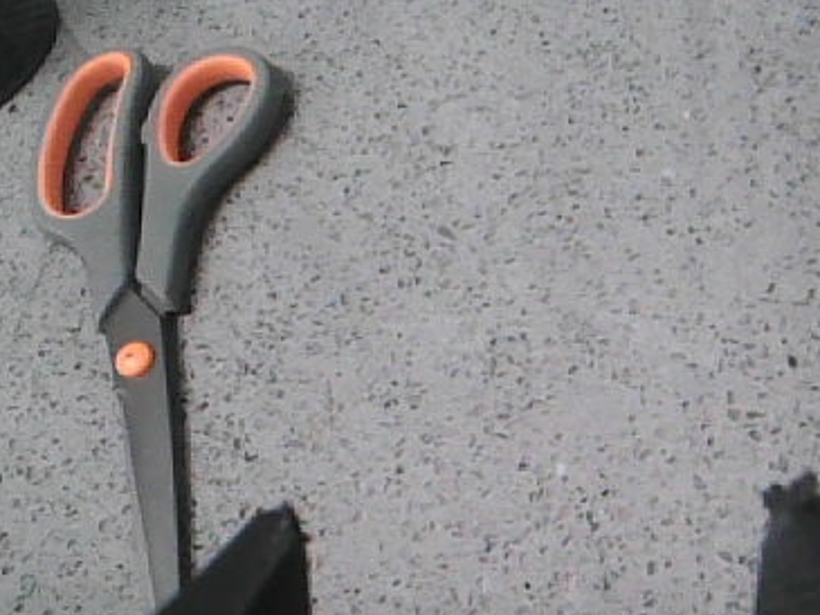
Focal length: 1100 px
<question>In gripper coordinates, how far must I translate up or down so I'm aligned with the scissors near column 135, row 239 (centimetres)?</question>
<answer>The up/down offset of the scissors near column 135, row 239 from the tool axis, in the tool frame, is 2.8 cm down.</answer>
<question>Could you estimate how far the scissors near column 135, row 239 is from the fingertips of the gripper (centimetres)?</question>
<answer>The fingertips are 23.4 cm from the scissors near column 135, row 239.</answer>
